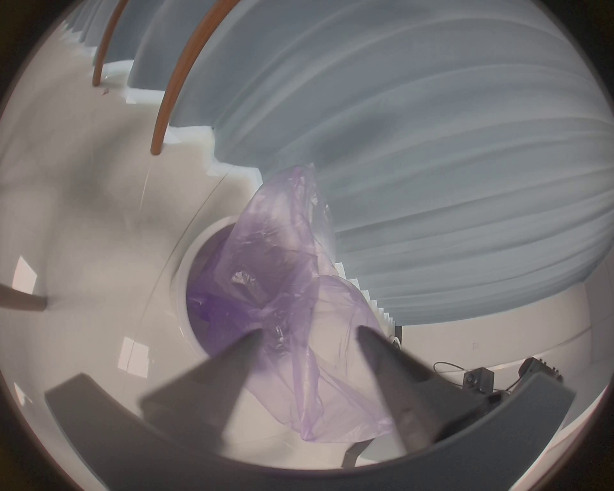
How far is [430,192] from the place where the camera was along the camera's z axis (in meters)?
0.373

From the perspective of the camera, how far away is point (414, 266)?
67.2cm

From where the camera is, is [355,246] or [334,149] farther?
[355,246]

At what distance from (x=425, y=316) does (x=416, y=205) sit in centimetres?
140.0

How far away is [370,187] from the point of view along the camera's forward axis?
45.1 centimetres

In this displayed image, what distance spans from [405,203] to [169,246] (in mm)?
609

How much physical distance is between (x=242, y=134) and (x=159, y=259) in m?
0.338

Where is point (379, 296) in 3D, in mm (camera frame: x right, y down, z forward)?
(501, 347, 1063)

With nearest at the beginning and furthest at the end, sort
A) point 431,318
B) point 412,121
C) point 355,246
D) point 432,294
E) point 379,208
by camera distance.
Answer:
point 412,121
point 379,208
point 355,246
point 432,294
point 431,318

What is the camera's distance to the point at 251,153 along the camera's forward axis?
41.1cm

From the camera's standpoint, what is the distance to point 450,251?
20.98 inches

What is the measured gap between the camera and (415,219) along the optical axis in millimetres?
494

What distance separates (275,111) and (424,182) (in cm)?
40.5

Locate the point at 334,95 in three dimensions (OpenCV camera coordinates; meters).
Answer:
(0.055, -0.305, 0.260)

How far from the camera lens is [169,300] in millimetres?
280

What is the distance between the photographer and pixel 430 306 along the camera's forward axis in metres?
1.028

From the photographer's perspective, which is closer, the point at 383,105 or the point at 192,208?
the point at 383,105

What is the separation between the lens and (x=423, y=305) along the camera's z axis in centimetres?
104.5

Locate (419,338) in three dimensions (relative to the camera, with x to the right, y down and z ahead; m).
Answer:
(1.264, 1.048, 1.498)

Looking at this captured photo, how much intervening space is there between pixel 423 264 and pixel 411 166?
0.476m

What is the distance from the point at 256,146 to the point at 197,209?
0.730 ft

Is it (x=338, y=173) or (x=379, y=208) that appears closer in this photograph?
(x=338, y=173)

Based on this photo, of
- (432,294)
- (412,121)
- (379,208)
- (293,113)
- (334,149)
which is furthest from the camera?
(432,294)
